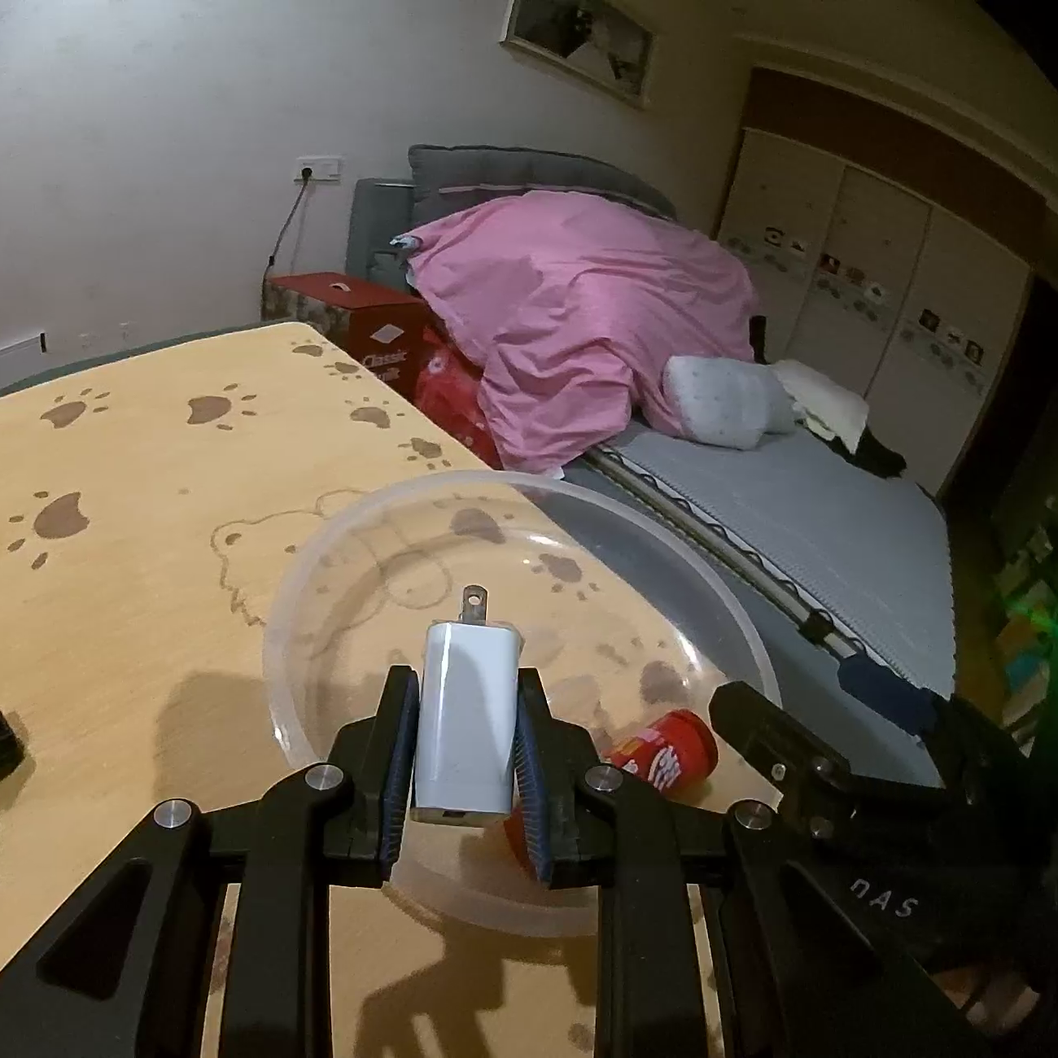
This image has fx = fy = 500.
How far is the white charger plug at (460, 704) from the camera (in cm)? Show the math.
Real size ≈ 2.0 cm
Edges: (421, 702), (515, 708)
Size in pixels = √((515 − 421)² + (708 − 702)²) = 94 px
Depth = focal length × real size ÷ size in pixels = 500 × 2.0 ÷ 94 = 10.6 cm
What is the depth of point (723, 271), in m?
1.669
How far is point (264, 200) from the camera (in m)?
1.254
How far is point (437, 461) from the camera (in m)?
0.336
